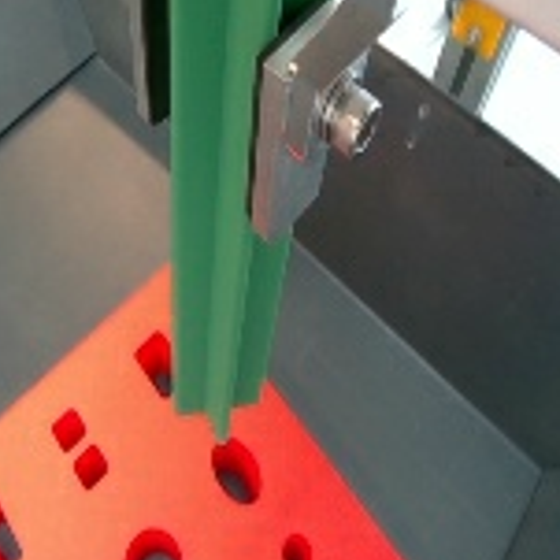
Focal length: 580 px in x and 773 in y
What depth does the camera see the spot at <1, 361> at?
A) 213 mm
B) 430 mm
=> B
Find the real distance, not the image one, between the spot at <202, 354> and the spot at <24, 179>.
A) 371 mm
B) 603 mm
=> A
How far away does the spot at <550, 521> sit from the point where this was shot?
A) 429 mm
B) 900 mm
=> A
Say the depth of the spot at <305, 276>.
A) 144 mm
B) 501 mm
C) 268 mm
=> B
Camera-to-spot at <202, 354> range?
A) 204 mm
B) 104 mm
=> A
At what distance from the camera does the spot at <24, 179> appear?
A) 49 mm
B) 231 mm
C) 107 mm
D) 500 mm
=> D
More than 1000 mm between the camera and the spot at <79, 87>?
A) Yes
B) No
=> B
